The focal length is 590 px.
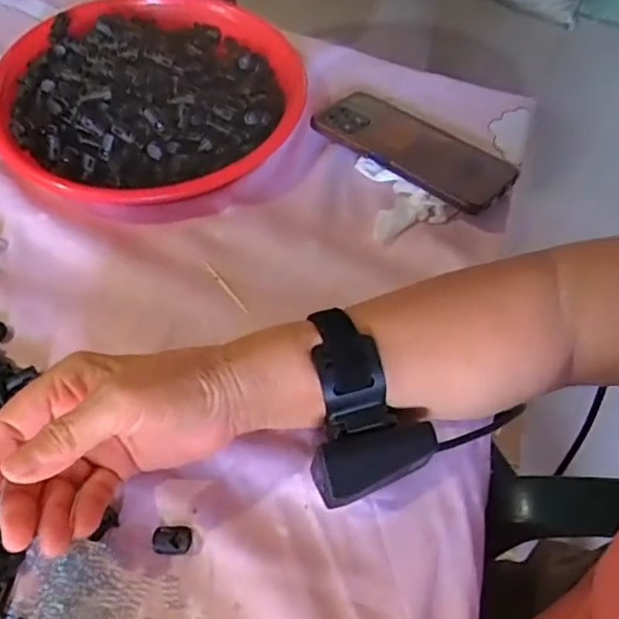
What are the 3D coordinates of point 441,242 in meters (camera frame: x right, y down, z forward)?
(0.099, -0.050, 0.447)

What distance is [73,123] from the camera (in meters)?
0.47

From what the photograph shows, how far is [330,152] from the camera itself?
48.9 cm

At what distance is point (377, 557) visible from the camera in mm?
333

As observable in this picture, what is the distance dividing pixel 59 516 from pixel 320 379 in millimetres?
148

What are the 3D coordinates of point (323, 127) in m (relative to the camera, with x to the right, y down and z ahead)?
(0.012, -0.150, 0.491)

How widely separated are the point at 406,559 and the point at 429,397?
91 mm

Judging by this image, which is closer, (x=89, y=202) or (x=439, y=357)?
(x=439, y=357)

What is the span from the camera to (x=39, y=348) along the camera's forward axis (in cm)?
38.8

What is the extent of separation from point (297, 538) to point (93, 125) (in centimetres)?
33.7

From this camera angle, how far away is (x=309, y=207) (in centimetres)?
46.2

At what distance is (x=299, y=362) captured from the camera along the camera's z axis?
325mm

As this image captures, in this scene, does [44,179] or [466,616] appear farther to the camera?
[44,179]

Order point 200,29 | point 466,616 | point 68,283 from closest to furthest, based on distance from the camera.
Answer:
point 466,616 < point 68,283 < point 200,29

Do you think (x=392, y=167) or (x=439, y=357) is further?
(x=392, y=167)

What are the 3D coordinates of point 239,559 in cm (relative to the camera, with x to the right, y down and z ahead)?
(-3.8, 13.6, 32.4)

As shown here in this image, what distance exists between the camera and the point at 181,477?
352 millimetres

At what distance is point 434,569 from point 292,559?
8.0 centimetres

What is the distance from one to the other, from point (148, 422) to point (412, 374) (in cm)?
14.7

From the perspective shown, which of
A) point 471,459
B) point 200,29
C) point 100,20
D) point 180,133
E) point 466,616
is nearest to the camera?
point 466,616

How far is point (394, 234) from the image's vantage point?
44.4 centimetres

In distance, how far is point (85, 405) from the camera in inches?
10.67

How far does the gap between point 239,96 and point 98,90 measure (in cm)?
11.0
